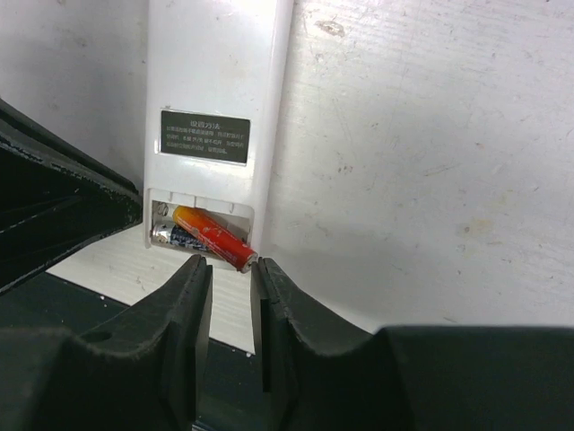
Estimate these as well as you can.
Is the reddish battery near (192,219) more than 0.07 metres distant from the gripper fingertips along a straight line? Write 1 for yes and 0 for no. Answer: 0
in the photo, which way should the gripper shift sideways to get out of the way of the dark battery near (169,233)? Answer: Right
